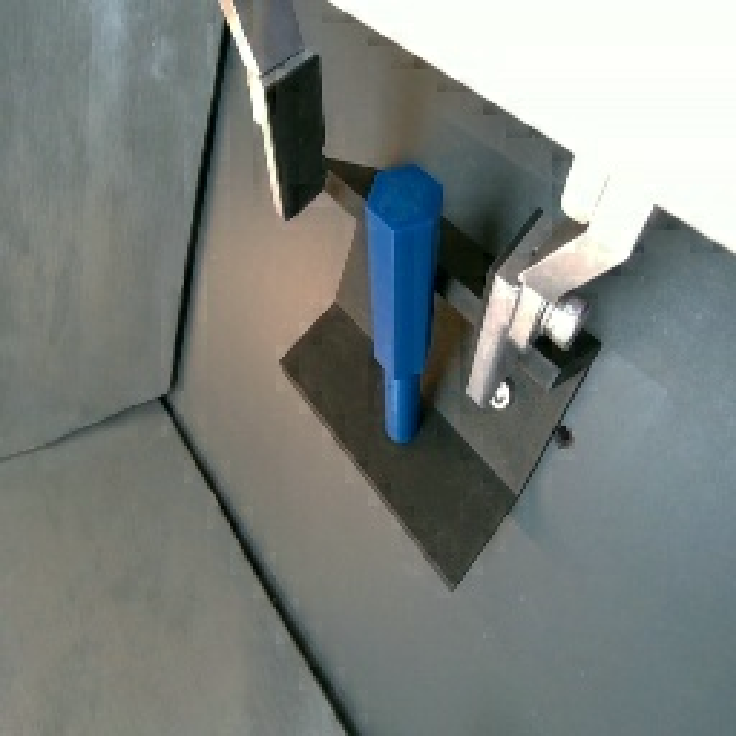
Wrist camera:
What's the straight distance from the spot at pixel (x=449, y=458) over to the spot at pixel (x=194, y=406), in mm? A rough figure will do.
approximately 254 mm

Looking at this photo, what's the depth of the spot at pixel (x=613, y=504), in mm? A rough figure will do.
approximately 171 mm

Taking 400 mm as the threshold, is the spot at pixel (x=380, y=593) beyond it from the camera? True or false?
false

what is distance of the spot at pixel (x=248, y=222) to the camera
(in mm) A rough figure will do.
approximately 301 mm

please estimate depth for the spot at pixel (x=449, y=458)
(in mm) A rough figure will do.
approximately 200 mm

How far from the camera would you say the spot at pixel (x=125, y=464) is, in mm? A rough figure will do.
approximately 391 mm

how about the spot at pixel (x=656, y=234), is it farther than 200 mm from the camera
True or false?
false

